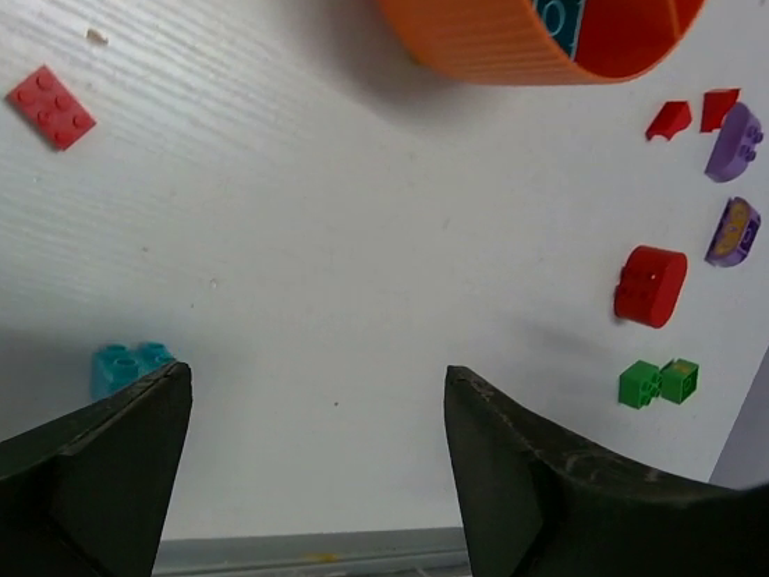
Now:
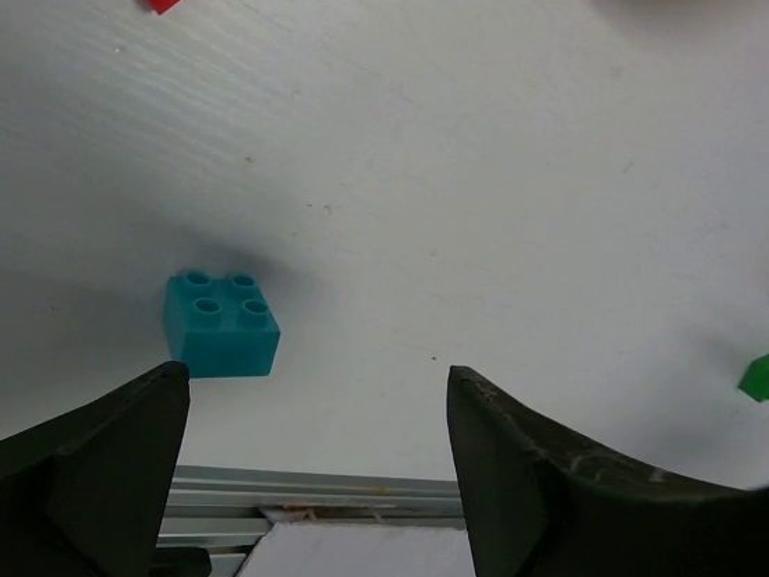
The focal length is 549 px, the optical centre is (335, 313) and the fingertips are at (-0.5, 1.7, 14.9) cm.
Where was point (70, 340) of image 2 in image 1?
[11, 420]
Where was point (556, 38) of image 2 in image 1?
[359, 139]
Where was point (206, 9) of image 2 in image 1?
[97, 145]
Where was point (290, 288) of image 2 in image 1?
[195, 349]
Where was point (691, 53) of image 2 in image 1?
[462, 139]
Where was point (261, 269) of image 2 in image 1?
[168, 336]
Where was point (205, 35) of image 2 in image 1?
[99, 163]
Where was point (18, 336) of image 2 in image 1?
out of view
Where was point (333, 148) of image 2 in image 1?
[210, 233]
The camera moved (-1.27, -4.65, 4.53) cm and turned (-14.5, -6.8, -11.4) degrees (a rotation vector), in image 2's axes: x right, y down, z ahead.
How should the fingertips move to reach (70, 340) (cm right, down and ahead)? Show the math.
Same point in image 1: (11, 420)
Lens distortion: small
Without the rotation = (11, 420) rotated by (14.5, 6.8, 11.4) degrees = (94, 223)
Parallax in y = 223 - 340 = -117 px
Pixels from centre = 223 - 313 = -90 px
Depth = (focal length * move down - pixels from centre * move ahead) / parallax = (549 * (-4.65) - (-90) * 4.53) / (-117) = (-2552.85 - (-407.7)) / (-117) = -2145.15 / (-117) = 18.3 cm
Right of the camera = (x - centre x) * depth / focal length = (70 - 335) * 18.3 / 549 = -8.8 cm
Down from the camera = (y - centre y) * depth / focal length = (340 - 313) * 18.3 / 549 = 0.9 cm
Offset = (right, down, depth) - fingertips = (-8.8, 0.9, 18.3) - (-0.5, 1.7, 14.9) = (-8.3, -0.8, 3.4) cm
Would closing now pinch that exact spot? no
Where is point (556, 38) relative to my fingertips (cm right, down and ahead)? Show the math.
Same point in image 1: (359, 139)
Lens distortion: small
Without the rotation = (359, 139) rotated by (14.5, 6.8, 11.4) degrees = (486, -18)
Parallax in x = 486 - 556 = -70 px
Pixels from centre = 486 - 335 = 151 px
Depth = (focal length * move right - pixels from centre * move ahead) / parallax = (549 * (-1.27) - 151 * 4.53) / (-70) = (-697.23 - 684.03) / (-70) = -1381.26 / (-70) = 19.7 cm
Right of the camera ~ 8.1 cm
Down from the camera ~ -10.0 cm
Offset = (right, down, depth) - fingertips = (8.1, -10.0, 19.7) - (-0.5, 1.7, 14.9) = (8.6, -11.7, 4.8) cm
Would closing now pinch that exact spot? no
